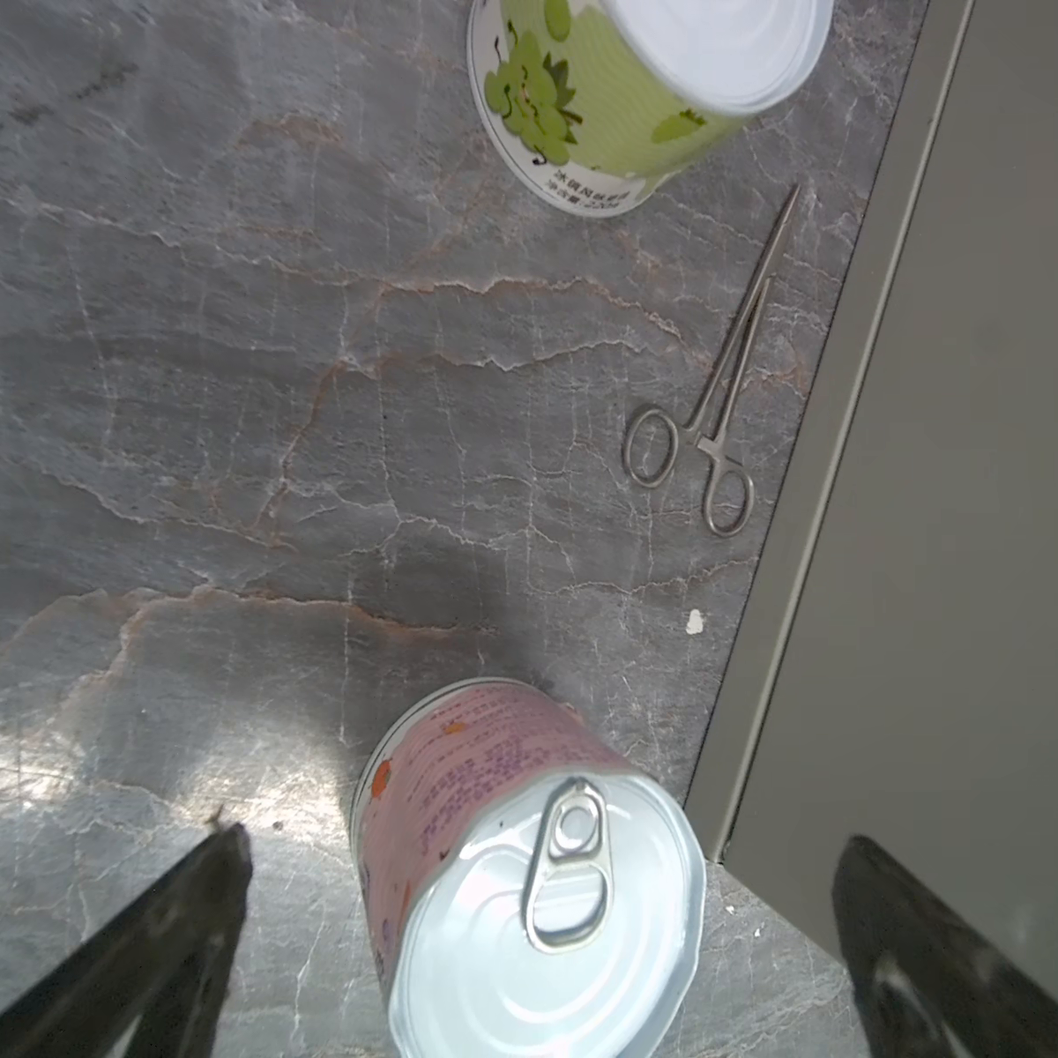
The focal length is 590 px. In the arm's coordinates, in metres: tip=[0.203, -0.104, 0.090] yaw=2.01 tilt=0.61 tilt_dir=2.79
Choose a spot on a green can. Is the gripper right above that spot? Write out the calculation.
Green can: pixel (625, 91)
Where the gripper would land: (460, 774)
Offset right in the picture ~ 0.040 m
Offset up in the picture ~ 0.140 m
Picture right, in the arm's axes = (cos(yaw), sin(yaw)) = (cos(2.01), sin(2.01)) = (-0.425, 0.905)
Picture up, in the arm's axes = (-sin(yaw), cos(yaw)) = (-0.905, -0.425)
Move = offset right * picture right + offset up * picture up = 0.040 * (-0.425, 0.905) + 0.140 * (-0.905, -0.425) = (-0.144, -0.023) m
Goal = tip + move = (0.203, -0.104) + (-0.144, -0.023) = (0.059, -0.127) m
Length of the move = sqrt((-0.144)**2 + (-0.023)**2) = 0.146 m
Lined up (within 0.02 m)? 0.146 >= 0.02, so no
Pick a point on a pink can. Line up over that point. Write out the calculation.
Pink can: pixel (532, 880)
Where the gripper would land: (460, 774)
Offset right in the picture ~ 0.012 m
Offset up in the picture ~ -0.019 m
Picture right, in the arm's axes = (cos(yaw), sin(yaw)) = (cos(2.01), sin(2.01)) = (-0.425, 0.905)
Picture up, in the arm's axes = (-sin(yaw), cos(yaw)) = (-0.905, -0.425)
Move = offset right * picture right + offset up * picture up = 0.012 * (-0.425, 0.905) + (-0.019) * (-0.905, -0.425) = (0.012, 0.019) m
Goal = tip + move = (0.203, -0.104) + (0.012, 0.019) = (0.215, -0.085) m
Length of the move = sqrt(0.012**2 + 0.019**2) = 0.022 m
Already lined up (within 0.02 m)? 0.022 >= 0.02, so no
